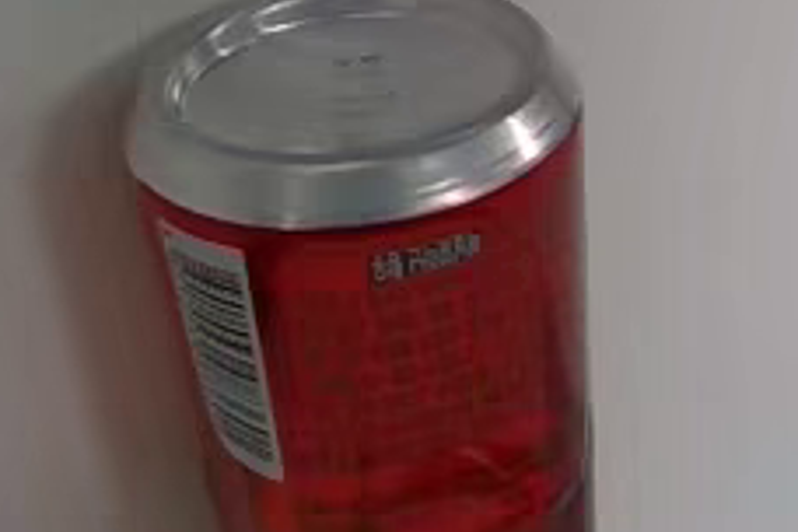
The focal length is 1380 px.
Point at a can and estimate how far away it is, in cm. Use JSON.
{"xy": [372, 260], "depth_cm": 13.9}
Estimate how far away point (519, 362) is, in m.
0.155
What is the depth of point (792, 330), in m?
0.329
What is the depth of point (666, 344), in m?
0.285
